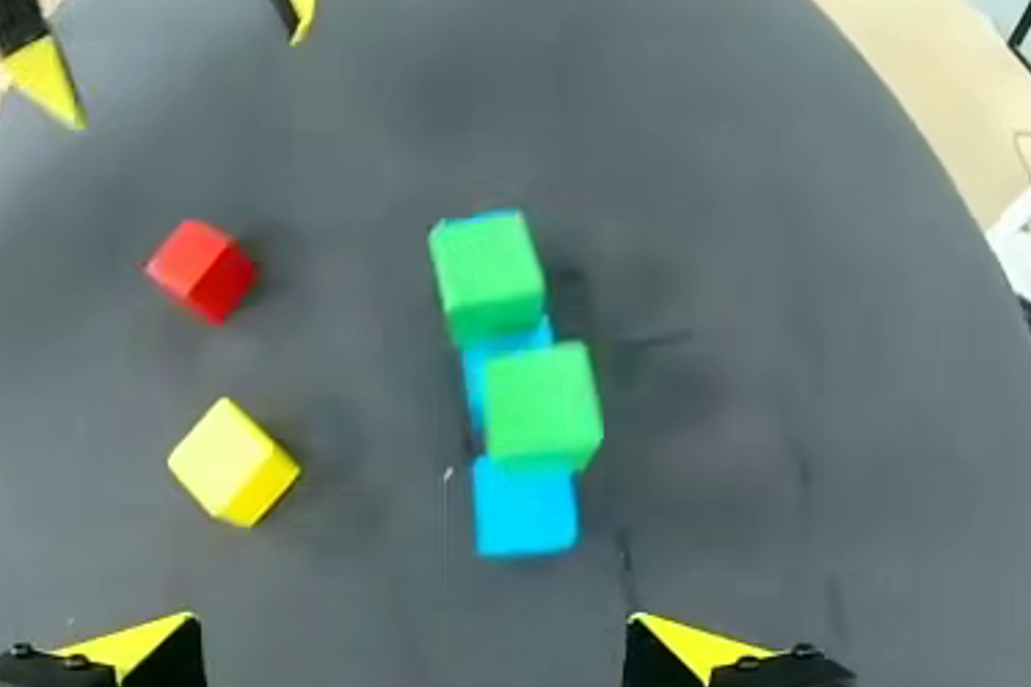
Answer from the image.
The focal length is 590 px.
Question: A vertical partition drawn in the image halfway between the blue cube @ (522, 514) and the yellow cube @ (230, 464) splits the picture in two. Which part holds the blue cube @ (522, 514): right or left?
Answer: right

Question: After turning the image 90 degrees clockwise, is the blue cube @ (522, 514) below or above the yellow cube @ (230, 464)?
Answer: below

Question: Moving from the green cube @ (486, 260) to the red cube @ (199, 266), does the horizontal pixel coordinate increase?
Answer: no

Question: Sorting the red cube @ (199, 266) and the green cube @ (486, 260) by pixel x in descending order, which comes first, the green cube @ (486, 260) or the red cube @ (199, 266)?
Answer: the green cube

Question: If you swept your eyes up from the bottom edge of the picture, which of the blue cube @ (522, 514) or the red cube @ (199, 266) would you come to first?
Answer: the blue cube

